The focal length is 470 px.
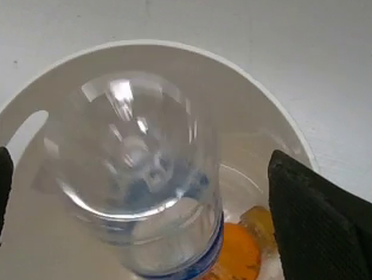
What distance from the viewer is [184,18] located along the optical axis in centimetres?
51.5

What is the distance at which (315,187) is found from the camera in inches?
4.43

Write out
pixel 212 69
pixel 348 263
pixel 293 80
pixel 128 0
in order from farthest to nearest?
pixel 128 0 → pixel 293 80 → pixel 212 69 → pixel 348 263

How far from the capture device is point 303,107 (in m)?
0.467

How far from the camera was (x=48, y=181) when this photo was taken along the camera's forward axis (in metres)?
0.293

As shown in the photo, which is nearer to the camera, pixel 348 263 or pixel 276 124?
pixel 348 263

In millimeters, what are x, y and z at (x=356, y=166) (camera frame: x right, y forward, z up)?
(158, 445, -24)

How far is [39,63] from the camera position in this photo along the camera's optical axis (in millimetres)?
537

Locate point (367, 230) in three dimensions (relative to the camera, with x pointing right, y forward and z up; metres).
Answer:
(0.033, 0.087, -0.016)

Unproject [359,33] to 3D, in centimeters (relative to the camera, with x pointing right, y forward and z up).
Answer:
(17.6, 47.4, 10.8)

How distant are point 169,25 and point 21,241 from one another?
316 mm

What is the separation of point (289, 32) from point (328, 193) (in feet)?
1.335

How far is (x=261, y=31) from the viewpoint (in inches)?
19.44

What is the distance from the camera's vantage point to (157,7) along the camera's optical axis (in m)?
0.524

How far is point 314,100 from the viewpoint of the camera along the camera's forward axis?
0.467m

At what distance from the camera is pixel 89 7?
0.542 metres

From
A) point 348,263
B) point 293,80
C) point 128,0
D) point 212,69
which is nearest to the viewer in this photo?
point 348,263

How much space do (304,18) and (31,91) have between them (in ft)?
1.084

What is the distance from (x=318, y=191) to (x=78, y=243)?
0.242 meters

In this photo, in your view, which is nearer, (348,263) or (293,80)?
(348,263)

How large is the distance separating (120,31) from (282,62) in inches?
7.34

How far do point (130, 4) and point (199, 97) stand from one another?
304 mm

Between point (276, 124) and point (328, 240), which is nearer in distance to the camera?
point (328, 240)
